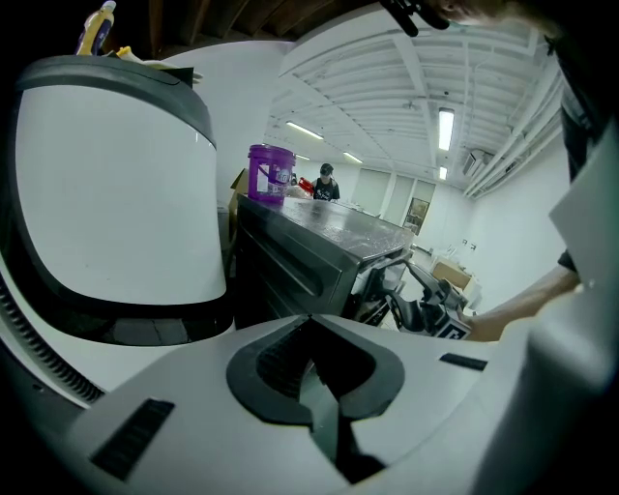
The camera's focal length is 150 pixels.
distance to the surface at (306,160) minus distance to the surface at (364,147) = 1.11 m
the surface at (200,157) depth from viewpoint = 0.15 m
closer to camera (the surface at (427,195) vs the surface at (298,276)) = the surface at (298,276)
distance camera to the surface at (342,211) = 0.62 m
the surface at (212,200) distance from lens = 0.21 m
